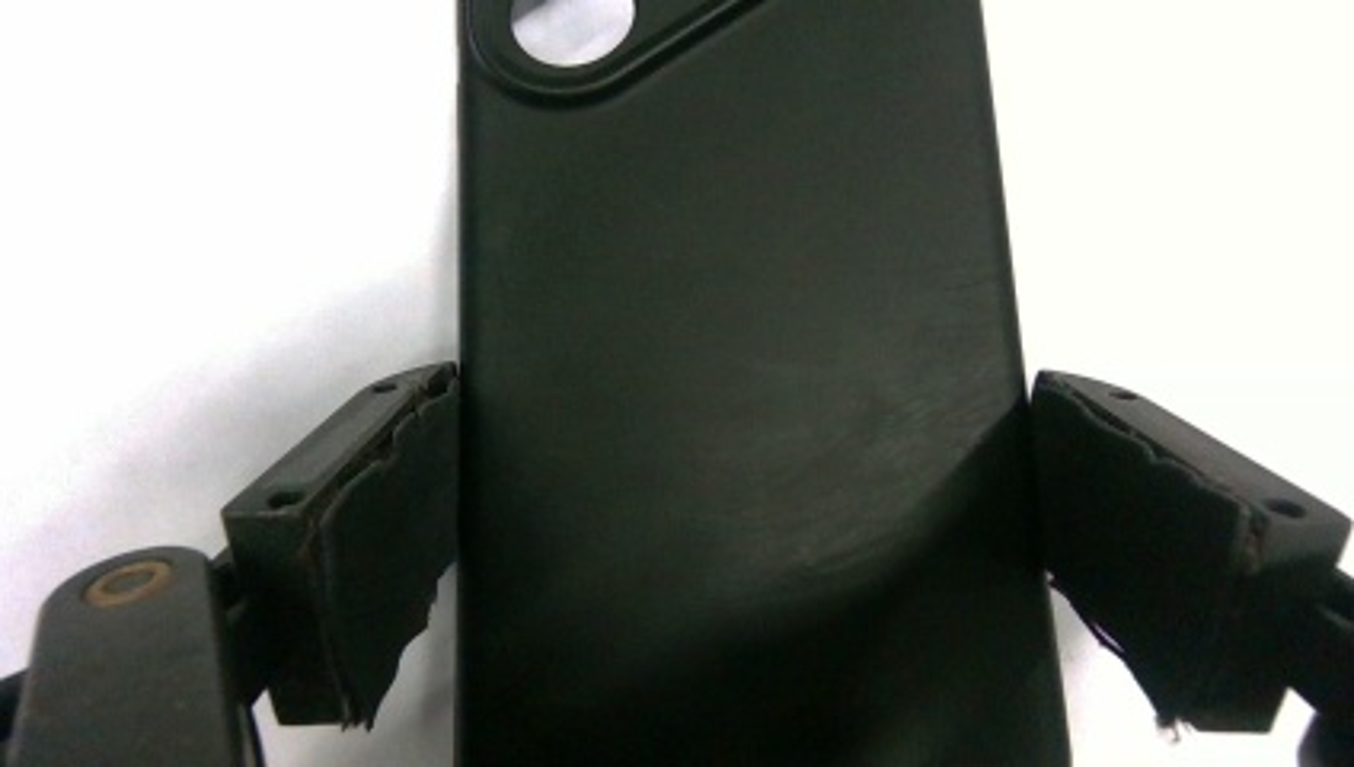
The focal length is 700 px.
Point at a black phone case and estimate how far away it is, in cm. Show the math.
Pixel: (755, 596)
Endpoints: (464, 383), (1023, 383)
Size in the image = 1023 - 464 = 559 px
True size ≈ 7.2 cm
Distance = focal length * true size / size in the image = 700 * 7.2 / 559 = 9.0 cm
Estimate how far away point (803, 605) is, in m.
0.08
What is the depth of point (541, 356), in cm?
9.1
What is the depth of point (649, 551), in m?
0.09
